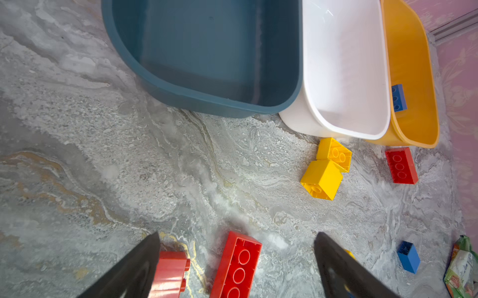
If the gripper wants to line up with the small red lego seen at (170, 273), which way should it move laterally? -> left
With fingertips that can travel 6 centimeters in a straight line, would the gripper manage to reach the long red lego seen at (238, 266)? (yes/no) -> no
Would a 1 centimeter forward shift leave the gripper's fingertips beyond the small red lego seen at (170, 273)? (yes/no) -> no
